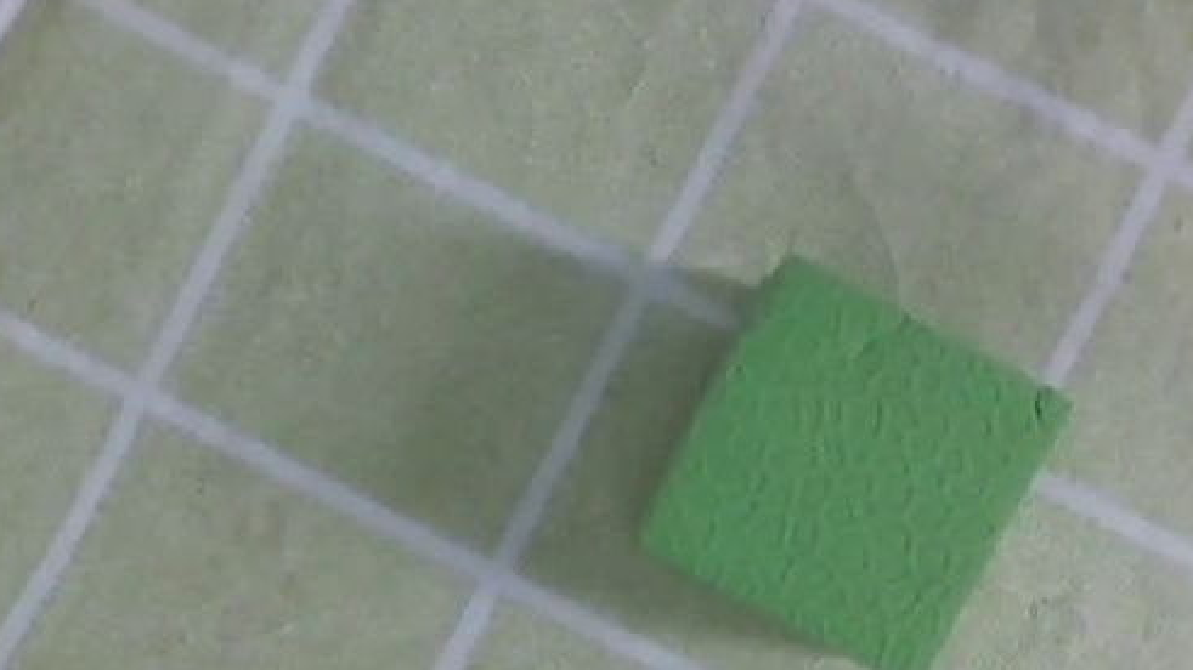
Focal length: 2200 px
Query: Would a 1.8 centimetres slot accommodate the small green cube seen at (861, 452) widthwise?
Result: no
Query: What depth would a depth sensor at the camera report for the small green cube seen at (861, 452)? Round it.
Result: 23 centimetres
